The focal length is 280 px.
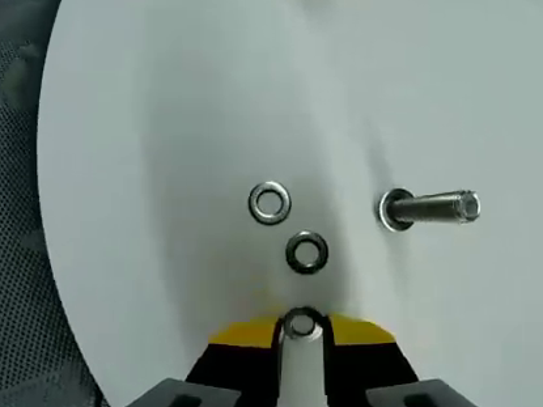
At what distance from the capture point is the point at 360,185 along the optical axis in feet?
0.412

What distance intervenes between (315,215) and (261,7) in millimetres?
123

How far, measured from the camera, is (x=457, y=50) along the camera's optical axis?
12.5 centimetres

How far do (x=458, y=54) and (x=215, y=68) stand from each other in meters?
0.147

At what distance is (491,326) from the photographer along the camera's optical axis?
11.7 cm

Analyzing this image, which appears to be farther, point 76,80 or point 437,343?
point 76,80

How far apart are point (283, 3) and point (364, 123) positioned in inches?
3.48

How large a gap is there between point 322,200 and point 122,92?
0.128m

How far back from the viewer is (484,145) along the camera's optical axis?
0.399 ft

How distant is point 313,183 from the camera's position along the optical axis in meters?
0.127

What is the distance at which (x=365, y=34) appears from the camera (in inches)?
5.06

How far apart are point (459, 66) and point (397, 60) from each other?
45 mm

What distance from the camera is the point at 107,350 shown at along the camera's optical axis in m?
0.131

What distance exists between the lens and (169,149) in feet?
0.433

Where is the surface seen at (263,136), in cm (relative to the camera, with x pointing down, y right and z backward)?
(-3.2, -0.4, -12.9)

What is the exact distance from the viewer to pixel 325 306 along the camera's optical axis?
124 mm

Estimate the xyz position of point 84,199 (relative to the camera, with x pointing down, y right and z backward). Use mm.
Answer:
(-1, -109, -134)

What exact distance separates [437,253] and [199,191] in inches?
4.84

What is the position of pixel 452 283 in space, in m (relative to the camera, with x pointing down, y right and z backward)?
(0.043, 0.095, -0.120)
